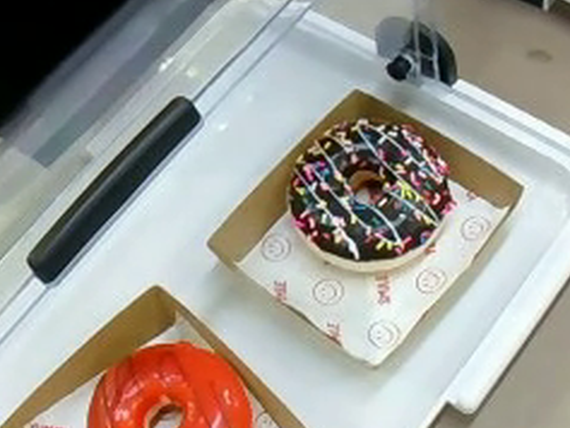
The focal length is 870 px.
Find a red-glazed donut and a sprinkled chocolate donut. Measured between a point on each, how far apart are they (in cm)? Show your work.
Red-glazed donut: at (162, 381), depth: about 46.7 cm
Sprinkled chocolate donut: at (371, 198), depth: about 49.6 cm
Difference across the image: about 15.5 cm
Depth difference = 49.6 - 46.7 = 2.9 cm
Straight-line distance = sqrt(difference across the image^2 + depth difference^2) = sqrt(15.5^2 + 2.9^2) = 15.8 cm
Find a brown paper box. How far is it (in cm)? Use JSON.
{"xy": [157, 308], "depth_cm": 49.9}
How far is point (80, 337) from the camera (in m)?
0.526
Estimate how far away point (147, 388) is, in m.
0.467
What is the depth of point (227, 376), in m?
0.463
